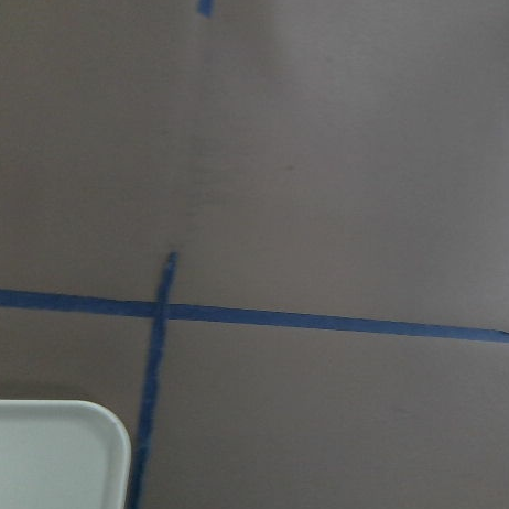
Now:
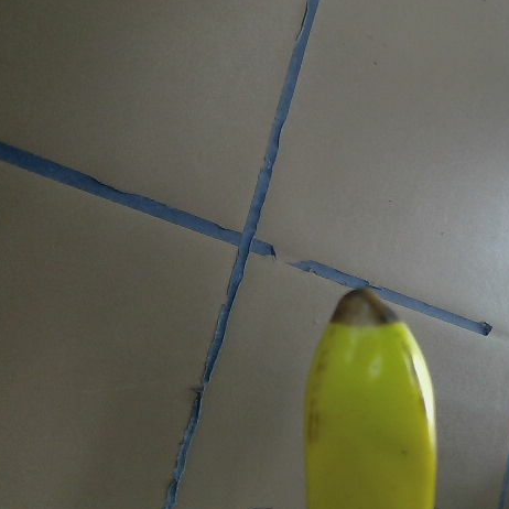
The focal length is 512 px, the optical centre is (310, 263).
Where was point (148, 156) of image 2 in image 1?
out of view
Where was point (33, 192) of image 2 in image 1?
[476, 352]
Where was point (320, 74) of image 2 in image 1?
out of view
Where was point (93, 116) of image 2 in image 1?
[493, 288]
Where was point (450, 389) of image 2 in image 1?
out of view
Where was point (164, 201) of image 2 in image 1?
out of view
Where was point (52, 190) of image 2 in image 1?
[485, 347]
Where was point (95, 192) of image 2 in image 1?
[505, 340]
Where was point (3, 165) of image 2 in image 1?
[459, 341]
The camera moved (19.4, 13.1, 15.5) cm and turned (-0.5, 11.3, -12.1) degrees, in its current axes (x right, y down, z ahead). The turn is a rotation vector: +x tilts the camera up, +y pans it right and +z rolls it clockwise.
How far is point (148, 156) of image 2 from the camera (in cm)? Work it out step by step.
Match in image 1: out of view, so can't triangulate
Estimated depth ≈ 33.1 cm
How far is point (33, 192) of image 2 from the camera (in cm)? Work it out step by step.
Match in image 1: (476, 352)
Lens distortion: small
Corrected for the turn = (476, 352) rotated by (0.5, -11.3, 12.1) degrees = (350, 365)
Parallax in x = 350 - 33 = 317 px
Pixels from centre = 350 - 310 = 40 px
Depth = (focal length * move right - pixels from centre * move ahead) / parallax = (512 * 19.4 - 40 * 15.5) / 317 = (9932.8 - 620) / 317 = 9312.8 / 317 = 29.4 cm
